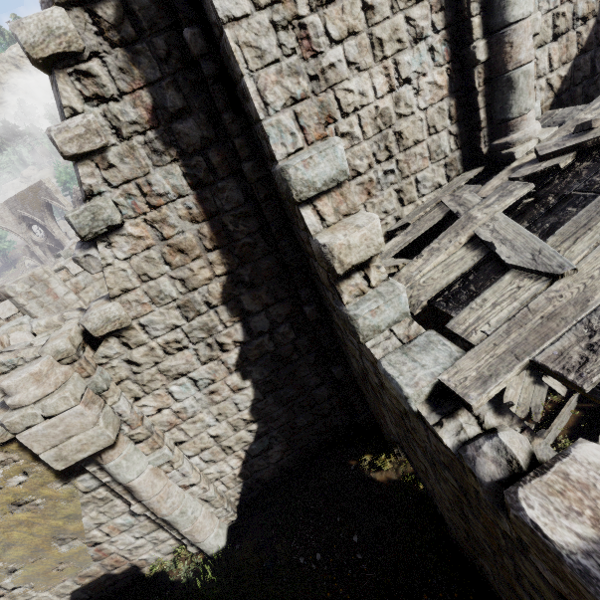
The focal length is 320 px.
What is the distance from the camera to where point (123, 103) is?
175 inches

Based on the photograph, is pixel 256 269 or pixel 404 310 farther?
pixel 256 269

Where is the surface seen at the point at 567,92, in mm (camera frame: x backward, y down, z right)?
(-6387, -4164, 5385)

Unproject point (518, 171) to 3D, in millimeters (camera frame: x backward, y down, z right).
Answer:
(-5072, -2044, 3509)

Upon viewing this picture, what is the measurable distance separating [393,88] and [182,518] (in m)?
9.17

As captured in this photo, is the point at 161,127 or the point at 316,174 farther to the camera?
the point at 161,127

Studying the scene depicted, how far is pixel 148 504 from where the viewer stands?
628 cm

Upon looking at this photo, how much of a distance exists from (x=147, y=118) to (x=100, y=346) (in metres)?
3.68

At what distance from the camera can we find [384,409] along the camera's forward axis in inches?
203

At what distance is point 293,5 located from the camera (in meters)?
4.63

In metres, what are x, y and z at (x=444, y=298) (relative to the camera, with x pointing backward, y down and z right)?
(-4.15, -0.02, 1.90)

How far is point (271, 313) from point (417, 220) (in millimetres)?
3304

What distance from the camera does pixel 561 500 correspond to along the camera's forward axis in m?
2.11

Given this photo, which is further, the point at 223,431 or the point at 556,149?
the point at 223,431

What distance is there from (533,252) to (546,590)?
3.28 meters

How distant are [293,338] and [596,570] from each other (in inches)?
204

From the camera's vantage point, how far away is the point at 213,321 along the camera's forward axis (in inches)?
233

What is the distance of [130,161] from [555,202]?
5.98 metres

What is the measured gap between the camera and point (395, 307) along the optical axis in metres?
4.17

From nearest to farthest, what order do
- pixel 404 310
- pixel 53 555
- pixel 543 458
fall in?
pixel 543 458
pixel 404 310
pixel 53 555

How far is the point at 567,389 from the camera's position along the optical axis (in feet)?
21.2

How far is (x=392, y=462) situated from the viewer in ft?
22.9

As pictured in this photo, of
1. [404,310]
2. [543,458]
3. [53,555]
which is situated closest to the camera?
[543,458]
